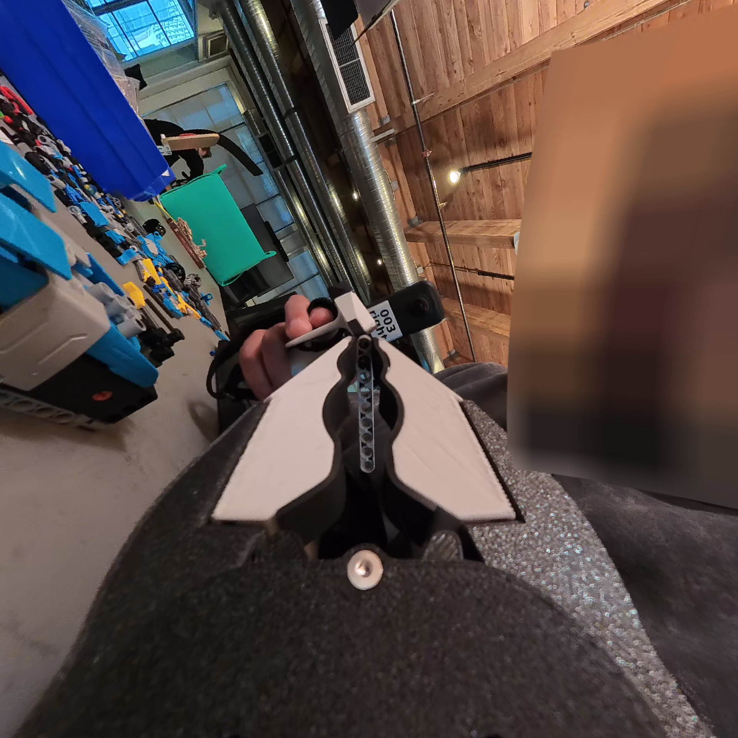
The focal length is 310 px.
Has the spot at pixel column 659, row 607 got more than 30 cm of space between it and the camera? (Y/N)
N
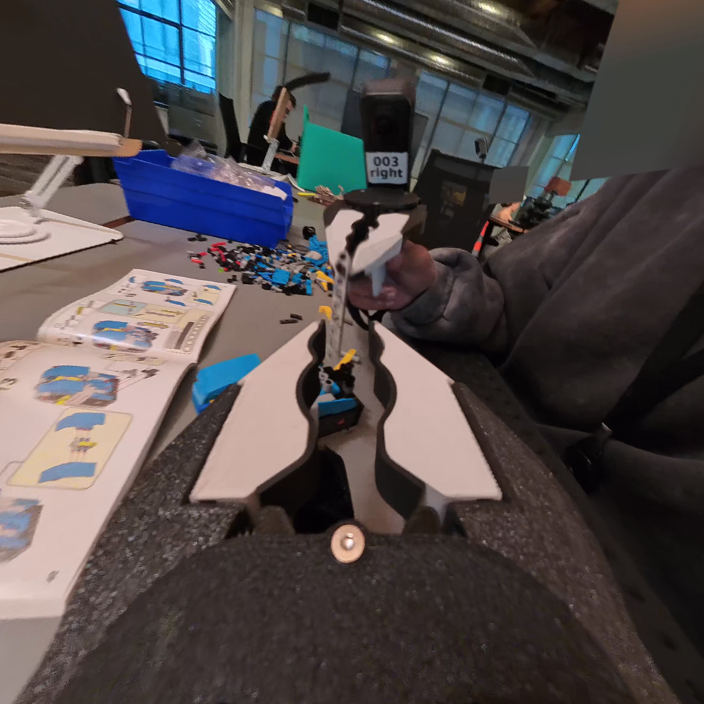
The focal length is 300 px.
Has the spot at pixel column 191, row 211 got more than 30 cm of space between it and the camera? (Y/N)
Y
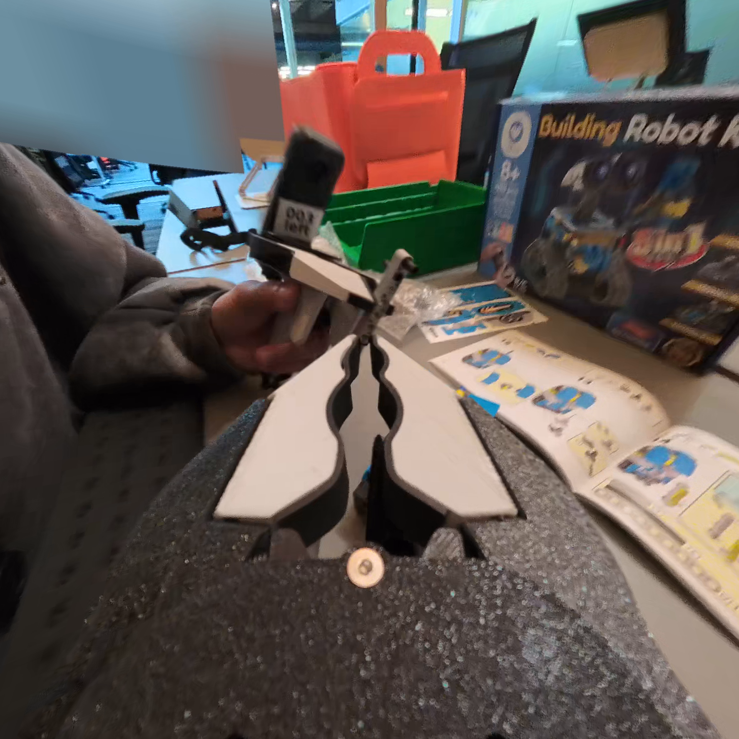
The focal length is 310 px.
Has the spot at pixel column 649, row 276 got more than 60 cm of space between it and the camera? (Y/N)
N
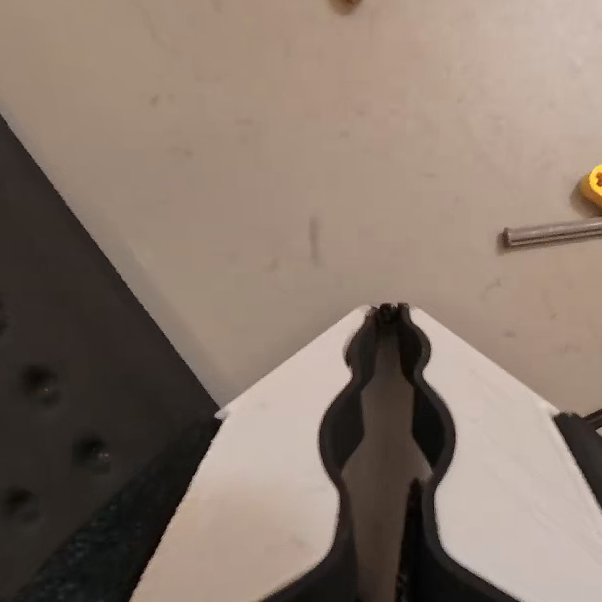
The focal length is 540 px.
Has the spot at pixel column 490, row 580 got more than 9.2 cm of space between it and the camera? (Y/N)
N
